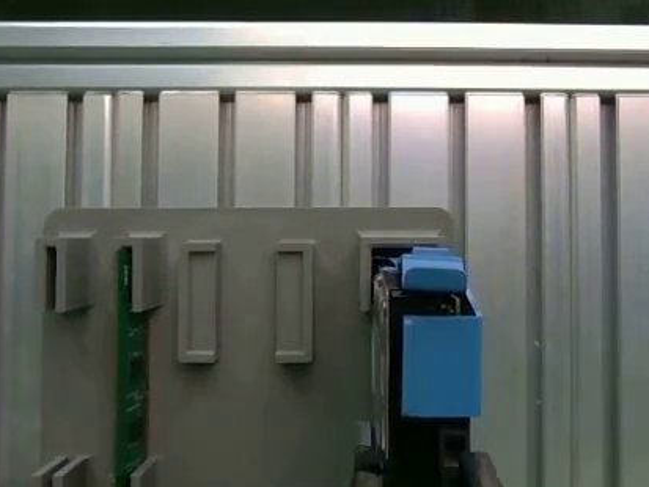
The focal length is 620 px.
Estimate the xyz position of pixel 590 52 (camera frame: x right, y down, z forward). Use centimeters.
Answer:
(13.9, -10.0, 30.8)

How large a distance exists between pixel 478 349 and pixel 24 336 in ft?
0.846

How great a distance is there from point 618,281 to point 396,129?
0.458 ft

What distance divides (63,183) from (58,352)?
85 millimetres

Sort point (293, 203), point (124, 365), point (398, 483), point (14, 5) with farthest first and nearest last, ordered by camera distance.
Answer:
point (14, 5), point (293, 203), point (124, 365), point (398, 483)

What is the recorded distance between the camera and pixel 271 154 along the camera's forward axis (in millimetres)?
322

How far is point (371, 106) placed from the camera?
320 millimetres

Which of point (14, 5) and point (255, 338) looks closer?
point (255, 338)

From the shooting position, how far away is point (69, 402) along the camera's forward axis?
0.326 meters

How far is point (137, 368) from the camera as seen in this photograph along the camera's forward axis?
0.310 m

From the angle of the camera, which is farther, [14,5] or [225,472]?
[14,5]

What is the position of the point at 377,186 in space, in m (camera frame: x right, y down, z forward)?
(0.028, -0.030, 0.320)

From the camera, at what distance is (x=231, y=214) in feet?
1.039

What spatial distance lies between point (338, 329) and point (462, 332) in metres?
0.156

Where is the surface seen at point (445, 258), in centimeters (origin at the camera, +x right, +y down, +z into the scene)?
(3.2, 0.4, 16.4)

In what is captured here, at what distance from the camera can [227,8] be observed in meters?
1.148

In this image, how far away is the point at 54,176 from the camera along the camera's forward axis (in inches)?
12.99

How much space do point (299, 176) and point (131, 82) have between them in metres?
0.100

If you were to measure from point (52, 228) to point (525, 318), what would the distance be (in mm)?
244

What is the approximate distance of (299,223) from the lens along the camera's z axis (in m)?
0.314

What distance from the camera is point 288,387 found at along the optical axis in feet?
1.035

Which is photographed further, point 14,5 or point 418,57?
point 14,5

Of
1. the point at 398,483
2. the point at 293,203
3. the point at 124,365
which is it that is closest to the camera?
the point at 398,483
